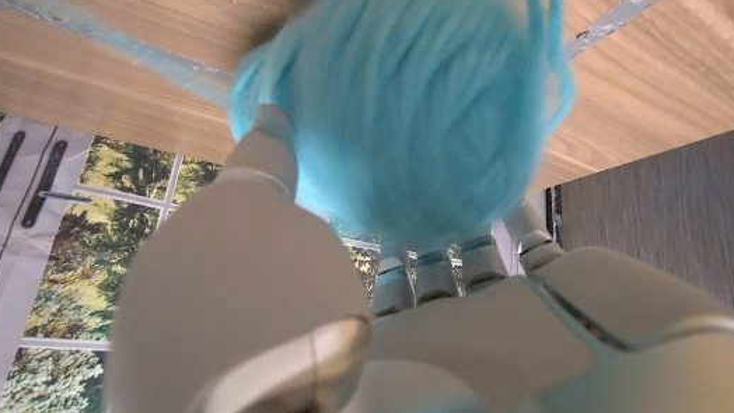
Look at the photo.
Which one is more distant from the lens: the surface at x=115, y=160 or the surface at x=675, y=137? Reply in plain English. -> Of the surface at x=115, y=160 and the surface at x=675, y=137, the one farther from the camera is the surface at x=115, y=160.
Which one is more distant from the lens: the surface at x=18, y=35 or the surface at x=77, y=207? Reply in plain English. -> Of the surface at x=18, y=35 and the surface at x=77, y=207, the one farther from the camera is the surface at x=77, y=207.
Which one is more distant from the lens: the surface at x=59, y=14 or the surface at x=95, y=149? Reply in plain English. -> Of the surface at x=59, y=14 and the surface at x=95, y=149, the one farther from the camera is the surface at x=95, y=149.
What's the distance from my viewpoint to the surface at x=42, y=184? Reply in plain English. -> The surface at x=42, y=184 has a depth from the camera of 46.0cm.
What is the distance between the surface at x=42, y=184 and the surface at x=675, y=137, measured point to point? Reply in plain English. -> distance from the surface at x=42, y=184 to the surface at x=675, y=137 is roughly 80.2cm
I'm wondering how far the surface at x=77, y=207 is from the surface at x=115, y=160. Reply in plain English. -> The actual distance between the surface at x=115, y=160 and the surface at x=77, y=207 is close to 8.1cm.
